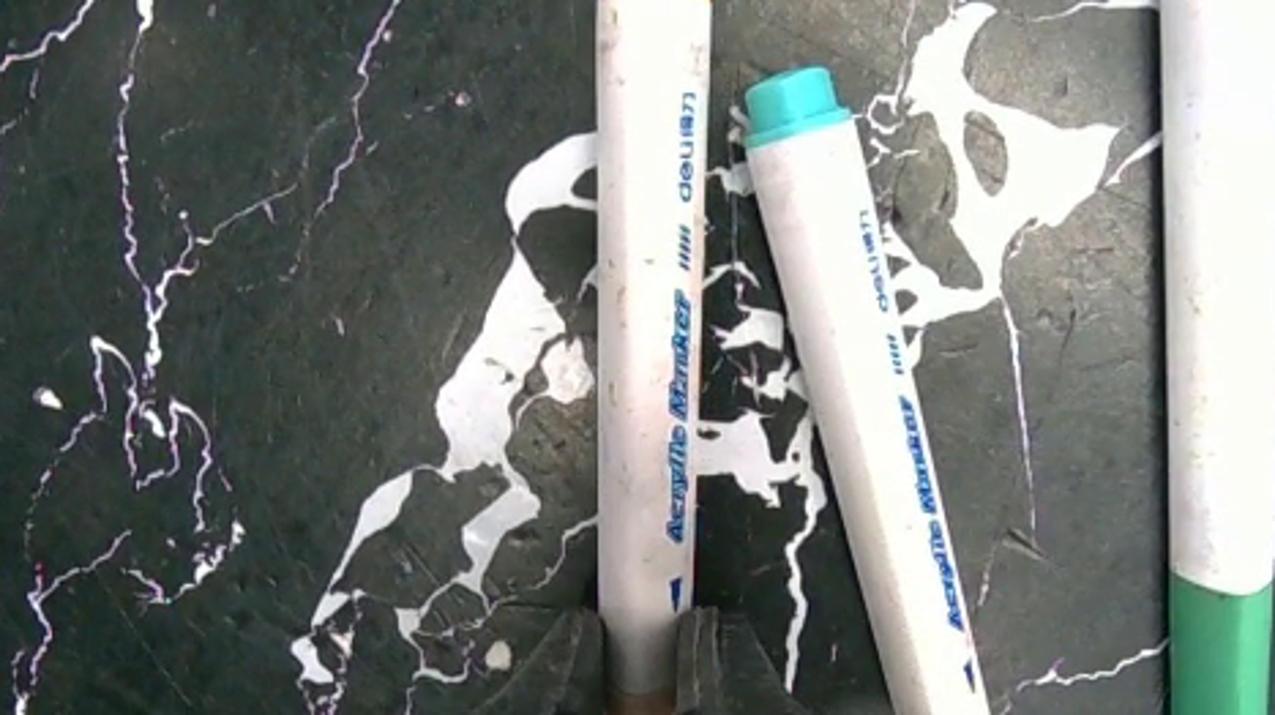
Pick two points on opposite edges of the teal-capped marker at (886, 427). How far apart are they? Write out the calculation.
Actual size ≈ 1.2 cm
Edge pixels: (823, 442), (922, 419)
Size in pixels = √((922 − 823)² + (442 − 419)²) = 102 px
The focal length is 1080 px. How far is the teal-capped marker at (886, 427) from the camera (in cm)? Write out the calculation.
Depth = focal length × actual size ÷ size in pixels = 1080 × 1.2 ÷ 102 = 12.7 cm
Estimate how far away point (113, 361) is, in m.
0.15
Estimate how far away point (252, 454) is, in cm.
14.9
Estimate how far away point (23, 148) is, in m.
0.14
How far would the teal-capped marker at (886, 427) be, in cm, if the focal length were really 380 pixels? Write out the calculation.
Depth = focal length × actual size ÷ size in pixels = 380 × 1.2 ÷ 102 = 4.5 cm
